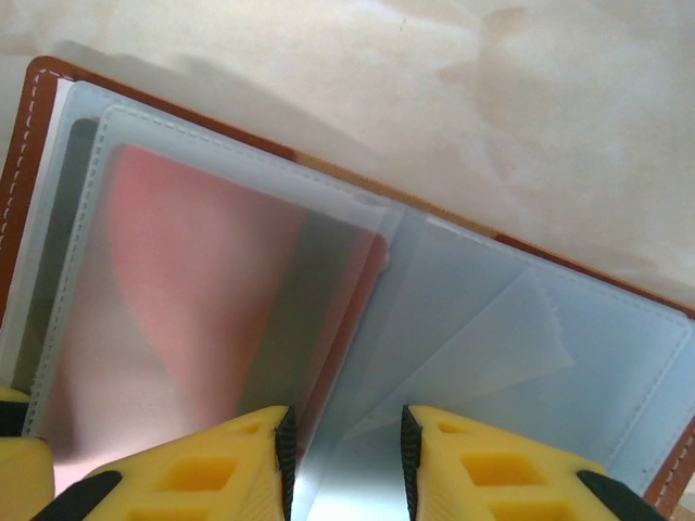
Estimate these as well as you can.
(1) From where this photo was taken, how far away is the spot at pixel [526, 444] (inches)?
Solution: about 2.8 in
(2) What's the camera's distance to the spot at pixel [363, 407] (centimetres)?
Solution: about 8.8 cm
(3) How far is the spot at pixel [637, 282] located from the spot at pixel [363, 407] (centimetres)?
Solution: about 6.3 cm
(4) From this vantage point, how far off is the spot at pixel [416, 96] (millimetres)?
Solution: about 87 mm
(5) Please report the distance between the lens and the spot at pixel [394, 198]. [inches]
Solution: about 3.5 in
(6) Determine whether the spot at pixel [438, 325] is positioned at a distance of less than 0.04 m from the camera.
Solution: no
